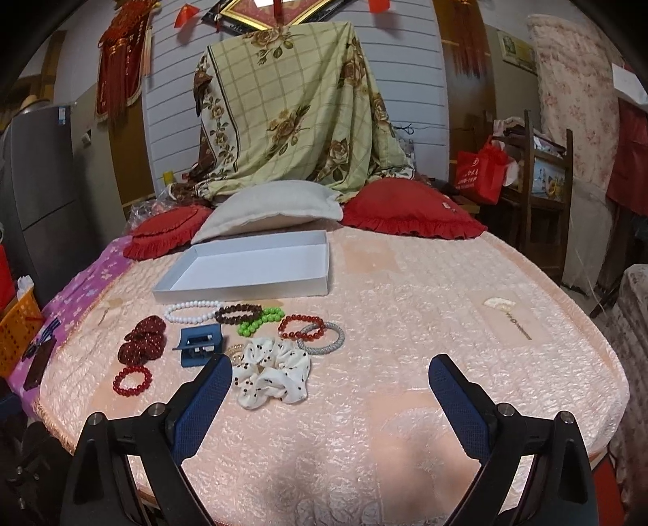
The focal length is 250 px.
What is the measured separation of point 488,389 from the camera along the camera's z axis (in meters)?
0.215

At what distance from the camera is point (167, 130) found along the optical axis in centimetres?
103.2

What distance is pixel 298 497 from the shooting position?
0.492ft

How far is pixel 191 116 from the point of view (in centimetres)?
100.8

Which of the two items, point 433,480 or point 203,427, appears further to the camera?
point 433,480

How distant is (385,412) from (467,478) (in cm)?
10.8

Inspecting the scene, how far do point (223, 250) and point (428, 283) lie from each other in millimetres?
462

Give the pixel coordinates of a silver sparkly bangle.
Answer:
[322, 337]

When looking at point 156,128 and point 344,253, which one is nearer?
point 344,253

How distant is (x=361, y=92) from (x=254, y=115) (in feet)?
1.691

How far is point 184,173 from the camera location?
1178mm

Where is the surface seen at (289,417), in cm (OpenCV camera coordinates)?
(-3.6, 12.9, 22.1)

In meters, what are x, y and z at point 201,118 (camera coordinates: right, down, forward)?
(-0.598, -0.813, 0.889)

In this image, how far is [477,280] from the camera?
0.394m

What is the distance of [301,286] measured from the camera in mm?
386

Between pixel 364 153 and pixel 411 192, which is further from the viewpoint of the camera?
pixel 364 153

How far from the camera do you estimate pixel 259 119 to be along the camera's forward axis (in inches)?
38.12

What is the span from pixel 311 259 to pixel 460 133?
126.7cm
